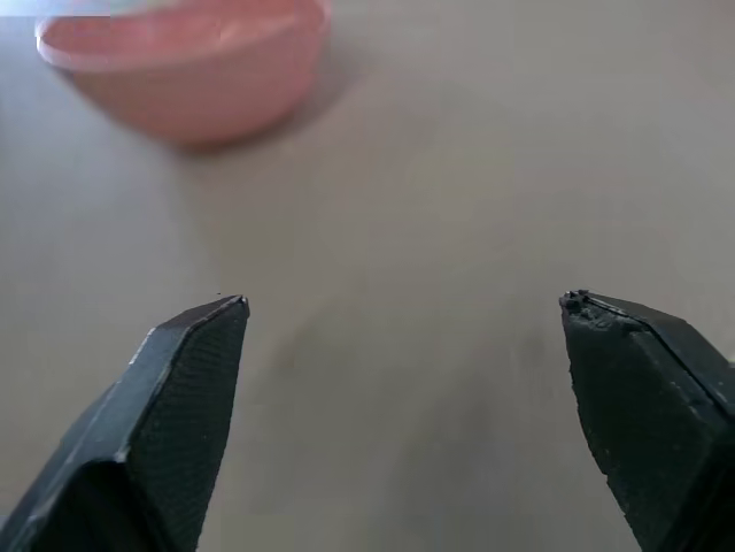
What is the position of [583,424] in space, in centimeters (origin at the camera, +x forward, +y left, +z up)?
(8.6, -4.2, -2.8)

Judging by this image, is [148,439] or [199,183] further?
[199,183]

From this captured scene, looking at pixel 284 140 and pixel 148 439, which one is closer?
pixel 148 439

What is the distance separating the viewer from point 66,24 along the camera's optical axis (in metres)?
0.22

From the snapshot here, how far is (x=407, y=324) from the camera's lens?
0.13m

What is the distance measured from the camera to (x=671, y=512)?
0.06m

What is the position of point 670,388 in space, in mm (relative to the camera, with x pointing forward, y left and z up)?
(64, -44, -16)

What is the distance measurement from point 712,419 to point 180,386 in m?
0.07

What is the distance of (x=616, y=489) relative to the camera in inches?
2.98

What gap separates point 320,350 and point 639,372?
0.270ft

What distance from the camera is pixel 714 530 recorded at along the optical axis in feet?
0.20

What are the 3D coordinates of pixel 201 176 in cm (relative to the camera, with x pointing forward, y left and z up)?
(21.3, 7.6, 4.7)

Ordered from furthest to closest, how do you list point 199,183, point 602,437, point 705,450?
point 199,183 → point 602,437 → point 705,450

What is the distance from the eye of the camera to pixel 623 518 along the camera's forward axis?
71 millimetres

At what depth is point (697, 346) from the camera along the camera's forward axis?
69 mm

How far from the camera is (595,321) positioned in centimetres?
8.5

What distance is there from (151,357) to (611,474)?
78 mm

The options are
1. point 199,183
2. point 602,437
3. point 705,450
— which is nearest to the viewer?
point 705,450

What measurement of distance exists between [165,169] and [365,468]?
18.7 centimetres

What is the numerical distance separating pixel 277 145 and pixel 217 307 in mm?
152

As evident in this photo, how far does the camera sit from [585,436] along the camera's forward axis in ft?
0.28

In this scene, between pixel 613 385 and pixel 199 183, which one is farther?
pixel 199 183

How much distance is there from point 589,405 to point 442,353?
4.2 cm
